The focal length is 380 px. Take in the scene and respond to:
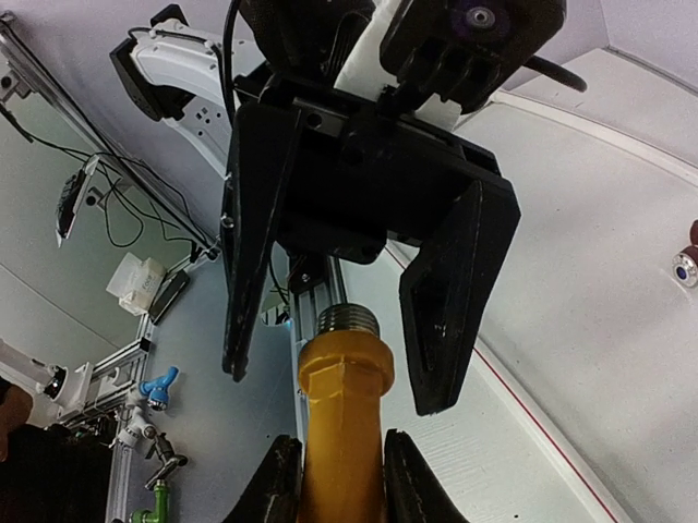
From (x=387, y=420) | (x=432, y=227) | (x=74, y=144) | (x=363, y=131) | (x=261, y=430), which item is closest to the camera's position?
(x=363, y=131)

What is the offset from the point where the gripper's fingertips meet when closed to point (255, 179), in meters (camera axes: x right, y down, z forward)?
(-0.030, -0.078, 0.023)

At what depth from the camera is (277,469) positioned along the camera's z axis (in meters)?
0.073

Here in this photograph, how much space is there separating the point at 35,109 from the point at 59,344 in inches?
51.03

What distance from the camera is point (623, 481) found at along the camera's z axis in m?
0.234

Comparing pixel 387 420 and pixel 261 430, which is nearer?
pixel 387 420

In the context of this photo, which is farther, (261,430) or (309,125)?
(261,430)

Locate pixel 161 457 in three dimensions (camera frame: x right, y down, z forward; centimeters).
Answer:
(-29.8, 32.4, 51.8)

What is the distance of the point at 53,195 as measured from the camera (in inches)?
43.10

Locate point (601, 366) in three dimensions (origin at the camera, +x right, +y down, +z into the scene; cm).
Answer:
(26.6, 10.7, 31.1)

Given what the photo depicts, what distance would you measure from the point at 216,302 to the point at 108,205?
1.264 ft

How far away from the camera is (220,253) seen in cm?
86.7

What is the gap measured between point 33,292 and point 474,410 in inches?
72.95

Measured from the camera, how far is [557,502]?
0.258 meters

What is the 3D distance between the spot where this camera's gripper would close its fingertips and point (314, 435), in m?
0.018

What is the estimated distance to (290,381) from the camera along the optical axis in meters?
0.519

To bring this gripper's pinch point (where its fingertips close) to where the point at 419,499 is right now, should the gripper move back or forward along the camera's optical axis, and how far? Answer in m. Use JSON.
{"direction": "back", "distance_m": 0.032}

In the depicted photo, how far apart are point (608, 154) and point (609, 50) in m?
0.406

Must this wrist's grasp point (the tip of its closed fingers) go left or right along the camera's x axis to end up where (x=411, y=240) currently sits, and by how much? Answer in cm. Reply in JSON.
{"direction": "right", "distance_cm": 2.9}

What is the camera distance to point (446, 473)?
13.29 inches

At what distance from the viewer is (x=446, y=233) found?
0.472 ft

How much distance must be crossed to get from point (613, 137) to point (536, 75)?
11.41 inches

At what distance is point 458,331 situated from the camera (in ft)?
0.376

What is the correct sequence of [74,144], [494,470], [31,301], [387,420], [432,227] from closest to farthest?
[432,227] < [494,470] < [387,420] < [74,144] < [31,301]

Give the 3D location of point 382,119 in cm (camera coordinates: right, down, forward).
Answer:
(1.6, -5.5, 13.7)

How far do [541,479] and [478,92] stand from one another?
0.348 metres

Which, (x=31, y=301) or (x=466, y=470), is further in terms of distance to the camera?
(x=31, y=301)
